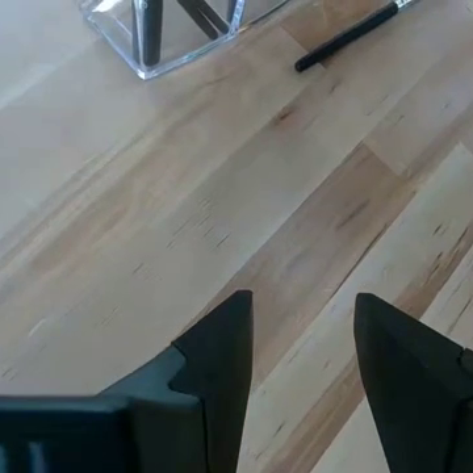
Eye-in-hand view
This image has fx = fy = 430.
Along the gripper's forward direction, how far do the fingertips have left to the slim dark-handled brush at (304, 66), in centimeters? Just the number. 16.5
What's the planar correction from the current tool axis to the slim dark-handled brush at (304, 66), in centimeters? 0.7 right, 6.6 up
